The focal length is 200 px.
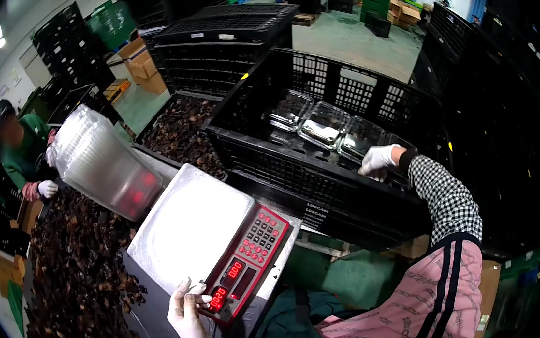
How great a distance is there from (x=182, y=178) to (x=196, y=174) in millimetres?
36

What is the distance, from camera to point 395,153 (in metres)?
0.385

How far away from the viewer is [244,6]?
0.713m

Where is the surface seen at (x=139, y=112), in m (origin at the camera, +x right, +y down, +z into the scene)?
(-1.483, -0.636, 1.856)

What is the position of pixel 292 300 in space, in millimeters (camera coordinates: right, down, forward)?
(61, 334, 427)

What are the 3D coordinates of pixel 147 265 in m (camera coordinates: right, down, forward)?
(-0.278, 0.224, 0.357)

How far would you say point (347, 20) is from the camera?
279.3cm

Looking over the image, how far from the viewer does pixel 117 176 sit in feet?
1.306

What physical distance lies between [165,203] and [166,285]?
19.5 cm

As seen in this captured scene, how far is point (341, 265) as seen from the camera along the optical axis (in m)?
1.100

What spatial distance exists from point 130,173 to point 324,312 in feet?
1.981

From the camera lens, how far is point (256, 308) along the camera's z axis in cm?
40.2

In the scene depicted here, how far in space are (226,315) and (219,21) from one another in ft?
3.156

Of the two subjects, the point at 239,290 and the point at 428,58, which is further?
the point at 428,58

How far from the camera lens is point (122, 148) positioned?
385 mm

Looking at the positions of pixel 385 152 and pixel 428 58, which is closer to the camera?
pixel 385 152

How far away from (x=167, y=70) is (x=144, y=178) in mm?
595

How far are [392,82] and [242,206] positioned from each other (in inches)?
21.44

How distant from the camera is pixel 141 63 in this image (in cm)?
163.5

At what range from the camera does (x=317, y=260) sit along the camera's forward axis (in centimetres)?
113.5
